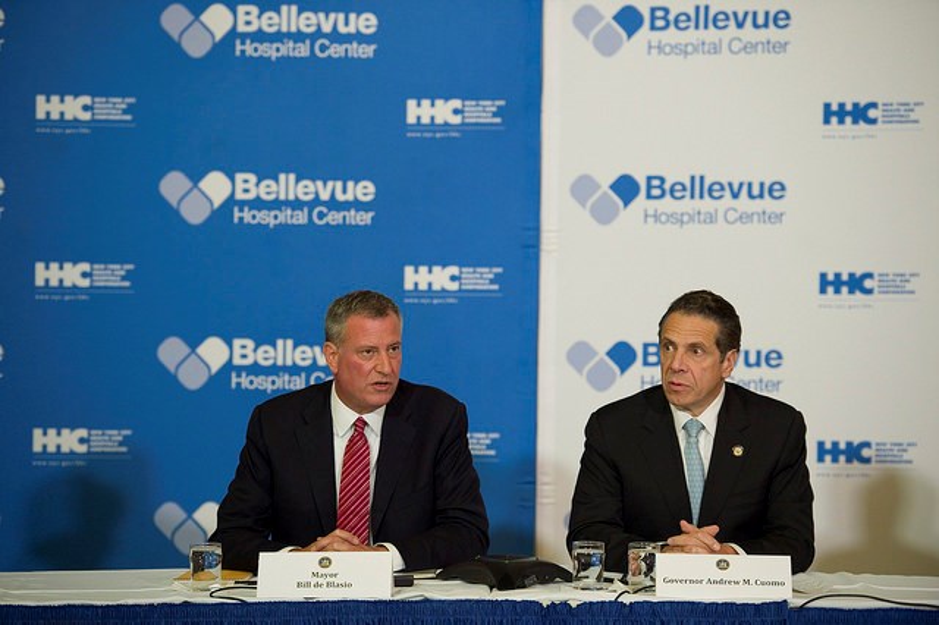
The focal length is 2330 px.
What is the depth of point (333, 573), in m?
5.285
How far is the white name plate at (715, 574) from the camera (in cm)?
534.4
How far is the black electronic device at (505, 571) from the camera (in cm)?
570.3
